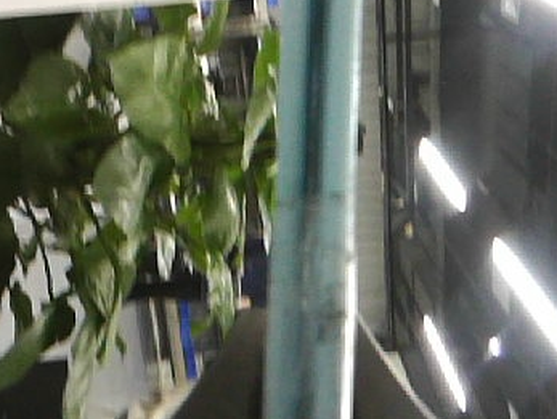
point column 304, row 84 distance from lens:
8.9 centimetres.
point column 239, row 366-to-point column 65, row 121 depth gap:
111.4 centimetres.
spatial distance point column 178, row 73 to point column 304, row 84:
73.7 centimetres.
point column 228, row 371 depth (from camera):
9.2 centimetres.
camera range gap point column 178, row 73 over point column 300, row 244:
71.7 centimetres.
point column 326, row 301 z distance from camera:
9.3 centimetres.
